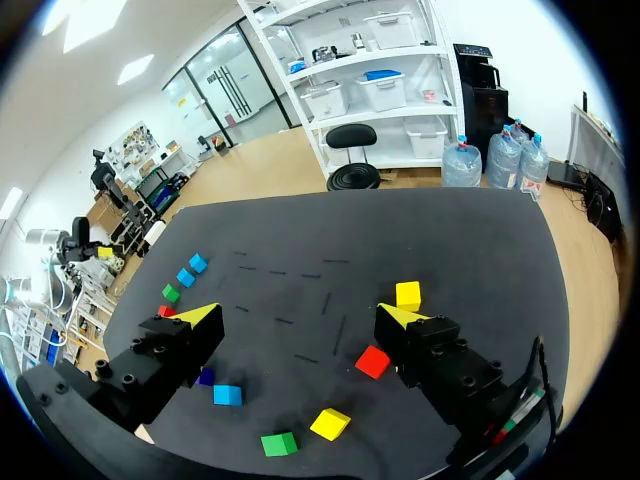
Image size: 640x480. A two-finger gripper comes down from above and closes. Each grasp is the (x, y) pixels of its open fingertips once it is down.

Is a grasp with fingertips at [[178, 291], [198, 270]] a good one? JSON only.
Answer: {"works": false, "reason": "blocked"}

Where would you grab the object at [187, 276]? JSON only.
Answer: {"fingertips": [[184, 290], [191, 269]]}

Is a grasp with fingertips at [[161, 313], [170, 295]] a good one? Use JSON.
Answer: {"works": false, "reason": "finger_hits_object"}

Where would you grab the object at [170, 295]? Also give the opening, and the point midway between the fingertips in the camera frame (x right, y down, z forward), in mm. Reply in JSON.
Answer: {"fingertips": [[168, 304], [178, 286]], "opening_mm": 54, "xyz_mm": [-325, 154, 430]}

